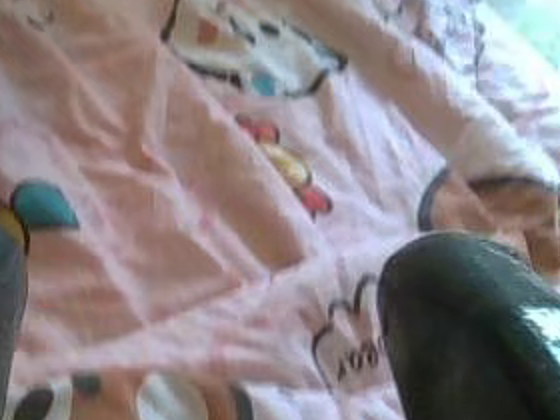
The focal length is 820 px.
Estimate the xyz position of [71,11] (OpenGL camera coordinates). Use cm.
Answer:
(-20.0, 19.0, -75.4)

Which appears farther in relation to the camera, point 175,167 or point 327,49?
point 327,49

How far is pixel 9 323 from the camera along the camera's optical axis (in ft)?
0.302

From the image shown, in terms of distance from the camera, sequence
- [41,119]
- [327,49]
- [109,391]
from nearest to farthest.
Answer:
[109,391] → [41,119] → [327,49]

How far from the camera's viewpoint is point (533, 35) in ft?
3.477

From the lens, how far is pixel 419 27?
906 millimetres

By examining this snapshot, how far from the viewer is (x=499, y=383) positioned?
0.077 m

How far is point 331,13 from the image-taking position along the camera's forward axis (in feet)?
2.898

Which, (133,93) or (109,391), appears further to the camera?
(133,93)

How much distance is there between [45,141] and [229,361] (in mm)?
242

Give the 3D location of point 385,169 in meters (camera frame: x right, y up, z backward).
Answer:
(0.085, 0.034, -0.711)

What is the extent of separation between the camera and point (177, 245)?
54.9 cm

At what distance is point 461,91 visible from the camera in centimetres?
80.4

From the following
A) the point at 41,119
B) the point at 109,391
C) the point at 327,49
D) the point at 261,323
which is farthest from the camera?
the point at 327,49

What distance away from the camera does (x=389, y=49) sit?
2.763ft

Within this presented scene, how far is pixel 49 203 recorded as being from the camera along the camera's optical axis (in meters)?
0.529

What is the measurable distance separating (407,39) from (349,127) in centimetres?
16.0

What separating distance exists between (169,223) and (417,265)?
0.473 m

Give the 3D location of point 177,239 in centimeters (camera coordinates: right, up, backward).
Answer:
(-7.2, -2.0, -55.4)

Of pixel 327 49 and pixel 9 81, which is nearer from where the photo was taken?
pixel 9 81

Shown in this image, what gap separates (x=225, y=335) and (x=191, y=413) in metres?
0.084

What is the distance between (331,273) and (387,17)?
46.3 cm

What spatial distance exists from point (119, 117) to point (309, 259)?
0.207 m
